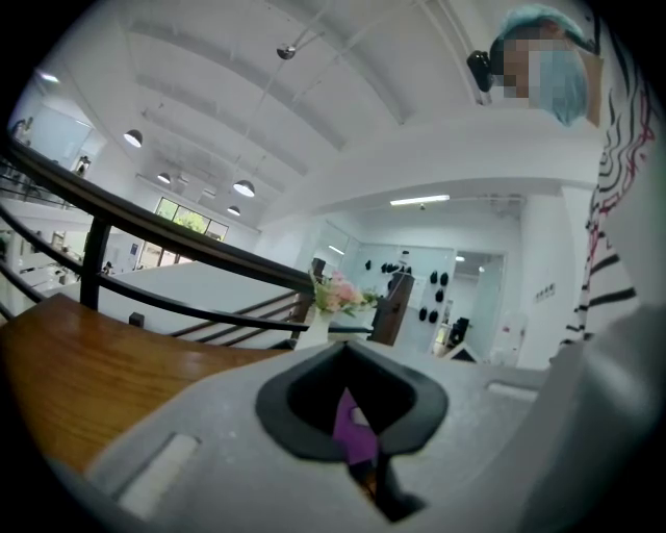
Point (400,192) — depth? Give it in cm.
About 165.5 centimeters
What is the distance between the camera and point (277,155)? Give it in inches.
About 131.8 inches
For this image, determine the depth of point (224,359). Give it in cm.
About 34.5 centimeters
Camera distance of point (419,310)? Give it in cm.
About 302.8 centimeters
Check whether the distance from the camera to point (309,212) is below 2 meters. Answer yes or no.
No
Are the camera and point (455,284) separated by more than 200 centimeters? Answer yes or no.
Yes
